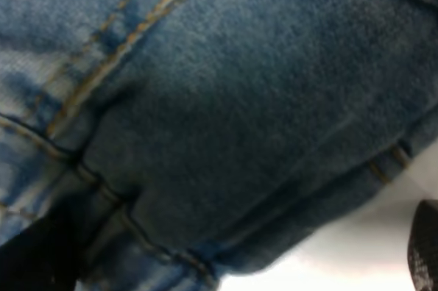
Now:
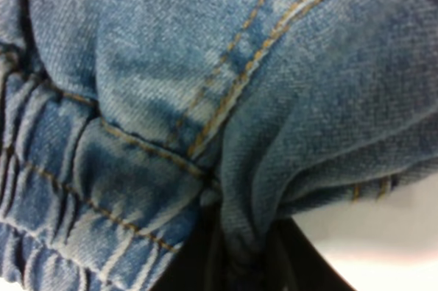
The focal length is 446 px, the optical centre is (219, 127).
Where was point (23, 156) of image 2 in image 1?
out of view
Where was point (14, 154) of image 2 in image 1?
out of view
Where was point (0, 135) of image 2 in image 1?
out of view
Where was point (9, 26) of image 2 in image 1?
out of view
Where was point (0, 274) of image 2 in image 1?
out of view
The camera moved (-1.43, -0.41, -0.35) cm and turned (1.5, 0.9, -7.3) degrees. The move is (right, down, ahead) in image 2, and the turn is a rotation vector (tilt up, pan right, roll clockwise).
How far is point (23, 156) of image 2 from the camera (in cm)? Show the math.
Same point in image 1: out of view, so can't triangulate
Depth by eye ≈ 12.2 cm
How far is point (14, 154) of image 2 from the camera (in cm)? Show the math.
Same point in image 1: out of view, so can't triangulate
Depth by eye ≈ 12.3 cm
